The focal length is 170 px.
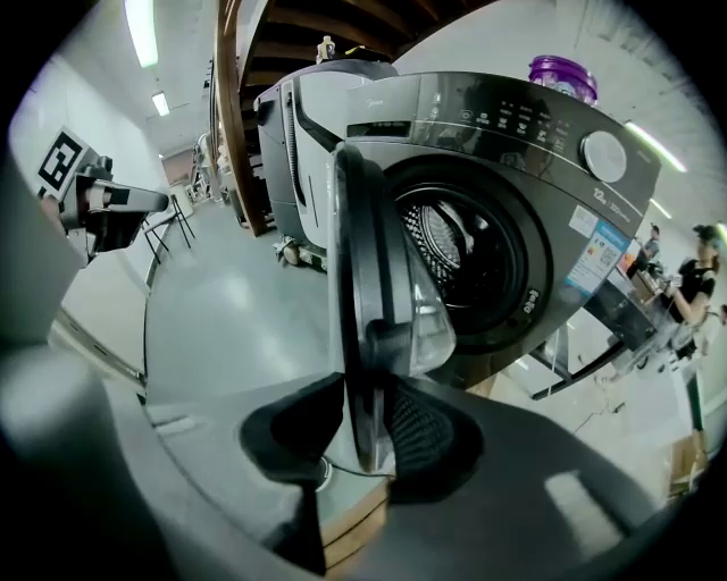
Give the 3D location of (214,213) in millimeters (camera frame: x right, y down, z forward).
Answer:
(-2477, -1272, 2123)

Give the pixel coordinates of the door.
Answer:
(366, 284)

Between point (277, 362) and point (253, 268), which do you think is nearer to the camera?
point (277, 362)

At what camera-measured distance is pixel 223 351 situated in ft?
2.52

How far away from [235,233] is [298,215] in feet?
4.57

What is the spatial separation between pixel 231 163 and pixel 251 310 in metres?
1.19

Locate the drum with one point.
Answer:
(459, 254)

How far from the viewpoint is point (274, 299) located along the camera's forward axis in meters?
0.98

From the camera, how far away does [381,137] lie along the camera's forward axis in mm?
273

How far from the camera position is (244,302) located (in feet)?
3.19

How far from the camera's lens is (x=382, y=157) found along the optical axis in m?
0.30

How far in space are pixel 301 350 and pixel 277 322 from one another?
0.738 feet

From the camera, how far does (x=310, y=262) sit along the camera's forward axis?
106.5 cm

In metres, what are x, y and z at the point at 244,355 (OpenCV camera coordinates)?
(-0.634, 0.339, 0.762)

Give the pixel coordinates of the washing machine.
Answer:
(574, 216)

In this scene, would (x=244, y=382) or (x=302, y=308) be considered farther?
(x=302, y=308)

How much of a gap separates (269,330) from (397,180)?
916 mm

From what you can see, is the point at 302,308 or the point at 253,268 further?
the point at 253,268

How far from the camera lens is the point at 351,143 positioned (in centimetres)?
33.2

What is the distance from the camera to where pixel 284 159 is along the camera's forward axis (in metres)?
0.62
